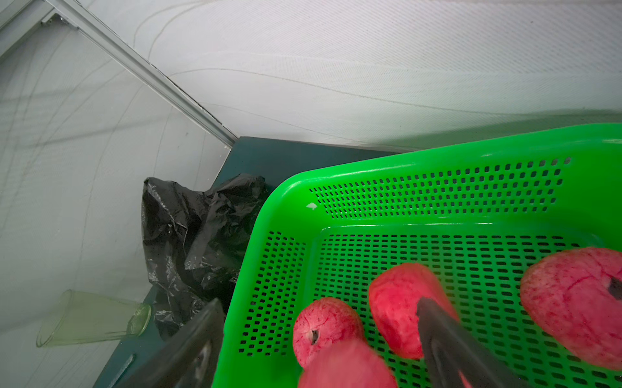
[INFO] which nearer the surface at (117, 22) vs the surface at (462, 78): surface at (462, 78)
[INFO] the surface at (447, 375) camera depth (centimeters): 8
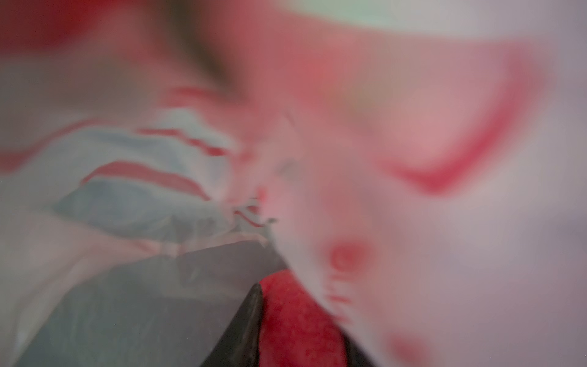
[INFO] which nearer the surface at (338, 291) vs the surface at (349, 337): surface at (349, 337)
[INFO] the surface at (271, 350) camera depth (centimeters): 7
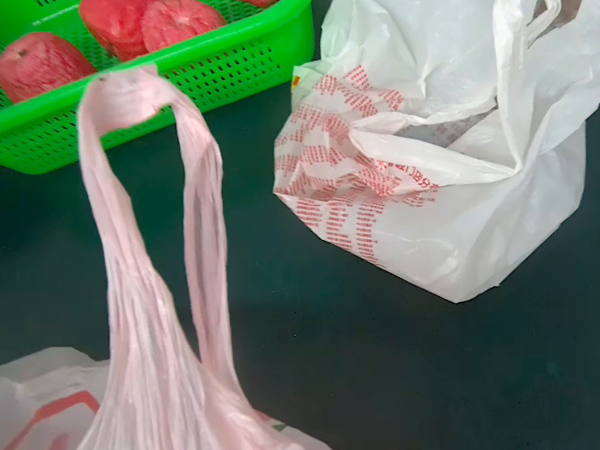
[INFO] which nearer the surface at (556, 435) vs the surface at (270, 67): surface at (556, 435)
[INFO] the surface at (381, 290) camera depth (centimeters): 34
